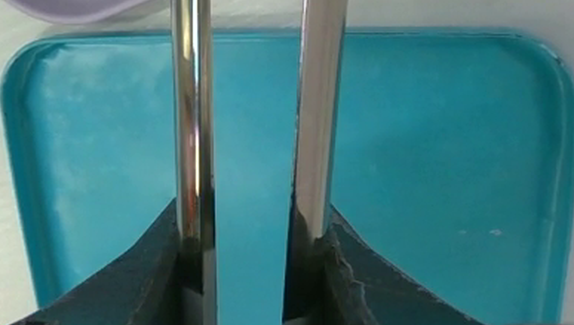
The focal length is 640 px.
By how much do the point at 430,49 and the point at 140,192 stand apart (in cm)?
11.2

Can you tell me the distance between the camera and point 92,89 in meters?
0.22

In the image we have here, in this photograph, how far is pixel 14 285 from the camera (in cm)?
25.6

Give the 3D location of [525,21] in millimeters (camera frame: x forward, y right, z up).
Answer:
(194, 72, 42)

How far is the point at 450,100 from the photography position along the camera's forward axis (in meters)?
0.20

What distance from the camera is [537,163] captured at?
8.20 inches

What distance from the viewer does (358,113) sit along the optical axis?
0.685 ft

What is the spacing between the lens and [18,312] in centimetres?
26.0

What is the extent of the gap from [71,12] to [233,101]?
0.06m

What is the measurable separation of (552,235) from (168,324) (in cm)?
16.6

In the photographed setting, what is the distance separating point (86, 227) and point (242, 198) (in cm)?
6.2

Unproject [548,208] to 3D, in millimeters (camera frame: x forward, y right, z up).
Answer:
(213, 85, -15)

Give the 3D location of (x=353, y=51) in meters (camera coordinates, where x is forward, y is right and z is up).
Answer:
(0.201, 0.021, 0.035)

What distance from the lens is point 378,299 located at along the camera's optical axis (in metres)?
0.09

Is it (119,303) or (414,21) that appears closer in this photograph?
(119,303)

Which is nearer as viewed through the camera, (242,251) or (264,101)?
(264,101)

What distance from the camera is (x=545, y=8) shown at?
192 mm

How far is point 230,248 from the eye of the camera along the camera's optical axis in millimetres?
234

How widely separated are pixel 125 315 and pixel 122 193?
0.514 ft

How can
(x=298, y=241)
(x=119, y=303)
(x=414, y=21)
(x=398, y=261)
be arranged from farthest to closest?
(x=398, y=261), (x=414, y=21), (x=298, y=241), (x=119, y=303)

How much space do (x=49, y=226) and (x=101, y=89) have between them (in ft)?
0.20

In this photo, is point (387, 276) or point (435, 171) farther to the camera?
point (435, 171)

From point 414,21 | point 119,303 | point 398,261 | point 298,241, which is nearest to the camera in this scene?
point 119,303
